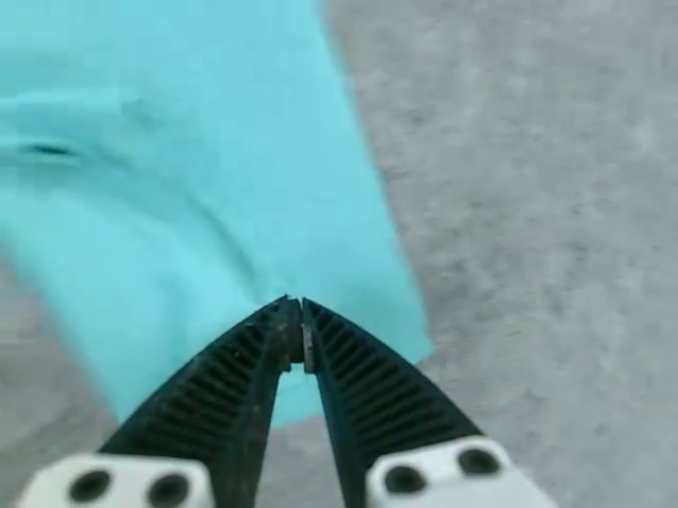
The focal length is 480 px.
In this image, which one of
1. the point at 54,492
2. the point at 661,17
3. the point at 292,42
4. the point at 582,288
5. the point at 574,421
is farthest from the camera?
the point at 574,421

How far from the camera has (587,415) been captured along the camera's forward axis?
0.286 meters

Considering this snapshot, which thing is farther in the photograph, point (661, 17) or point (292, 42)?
point (661, 17)

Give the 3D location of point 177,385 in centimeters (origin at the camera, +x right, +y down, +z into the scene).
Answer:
(-3.1, 2.7, 9.5)

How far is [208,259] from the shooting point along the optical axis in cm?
18.7

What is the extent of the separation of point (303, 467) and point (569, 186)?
0.606 ft

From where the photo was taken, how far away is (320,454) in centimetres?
24.1

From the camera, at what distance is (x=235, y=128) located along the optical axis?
0.171 m

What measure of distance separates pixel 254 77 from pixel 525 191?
0.125 meters

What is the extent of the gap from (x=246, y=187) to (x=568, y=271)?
160 mm

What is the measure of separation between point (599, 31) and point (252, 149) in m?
0.146

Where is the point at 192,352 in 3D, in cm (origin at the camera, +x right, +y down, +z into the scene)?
(-5.8, 4.3, 19.8)

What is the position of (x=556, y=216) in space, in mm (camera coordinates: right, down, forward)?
(102, -14, 221)

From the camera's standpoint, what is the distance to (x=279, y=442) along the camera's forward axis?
231 mm

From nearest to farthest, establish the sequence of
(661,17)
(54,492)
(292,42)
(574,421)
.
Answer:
(54,492) → (292,42) → (661,17) → (574,421)

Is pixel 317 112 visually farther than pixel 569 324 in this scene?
No

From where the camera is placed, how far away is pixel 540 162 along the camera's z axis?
0.208m

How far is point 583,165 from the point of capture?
214 mm

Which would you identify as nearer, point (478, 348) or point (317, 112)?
point (317, 112)

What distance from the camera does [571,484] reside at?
1.017 feet

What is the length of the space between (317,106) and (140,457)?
13.2 cm

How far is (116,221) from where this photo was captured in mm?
174

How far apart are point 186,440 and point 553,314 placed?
0.210 m
